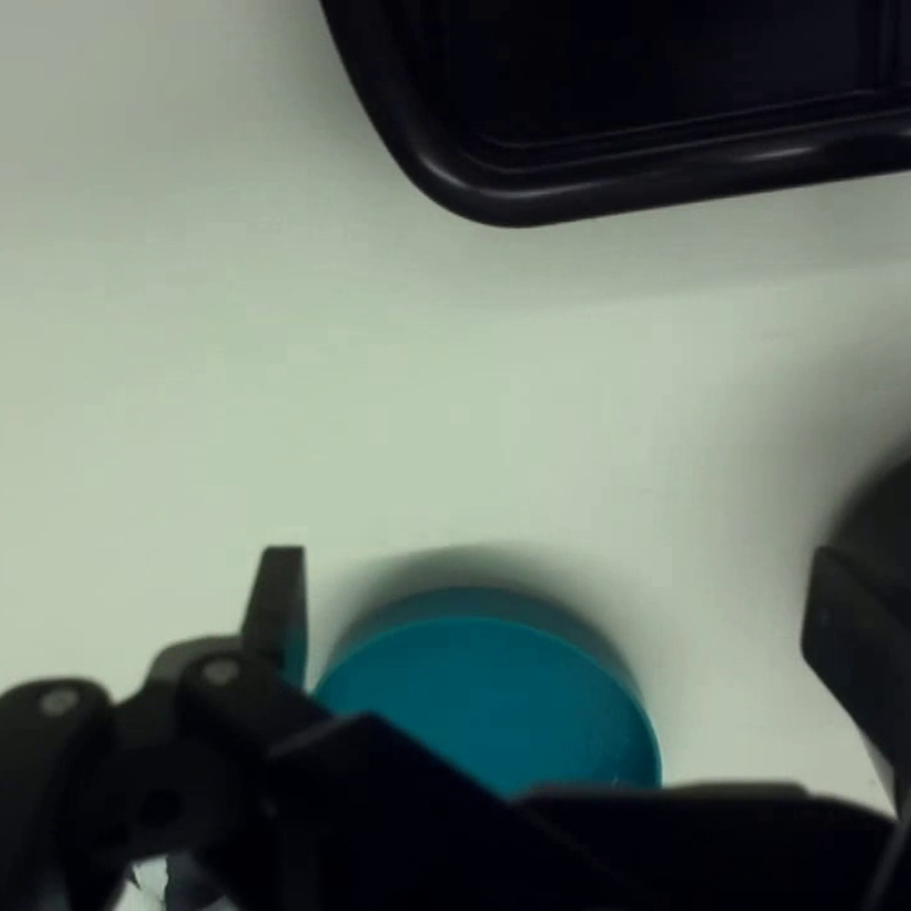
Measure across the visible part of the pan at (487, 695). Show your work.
Actual size: about 10.2 cm
Edges: (363, 617), (660, 765)
Apparent size = sqrt((660 - 363)^2 + (765 - 617)^2) = 332 px
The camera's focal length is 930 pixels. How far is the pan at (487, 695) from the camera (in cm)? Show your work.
Depth = focal length * actual size / apparent size = 930 * 10.2 / 332 = 28.6 cm
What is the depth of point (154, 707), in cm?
11.5
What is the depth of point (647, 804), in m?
0.095
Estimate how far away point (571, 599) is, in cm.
29.8
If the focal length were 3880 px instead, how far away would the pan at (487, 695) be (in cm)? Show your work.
Depth = focal length * actual size / apparent size = 3880 * 10.2 / 332 = 119.2 cm
